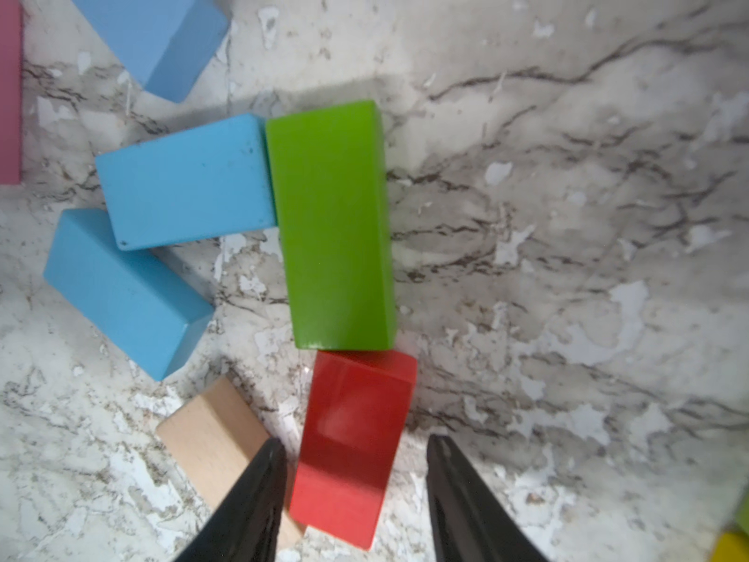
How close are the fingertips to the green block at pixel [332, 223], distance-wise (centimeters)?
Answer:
6.6 centimeters
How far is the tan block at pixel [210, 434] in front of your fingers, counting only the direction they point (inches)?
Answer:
0.5 inches
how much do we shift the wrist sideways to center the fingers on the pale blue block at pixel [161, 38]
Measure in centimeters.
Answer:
5.2 centimeters to the left
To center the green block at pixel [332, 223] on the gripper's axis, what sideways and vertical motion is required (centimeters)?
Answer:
0.5 centimeters to the left, 6.3 centimeters up
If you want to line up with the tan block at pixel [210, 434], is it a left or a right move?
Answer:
left
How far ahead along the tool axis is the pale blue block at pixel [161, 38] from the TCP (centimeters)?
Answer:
3.9 centimeters
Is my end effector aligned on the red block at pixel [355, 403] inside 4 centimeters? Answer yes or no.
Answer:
yes
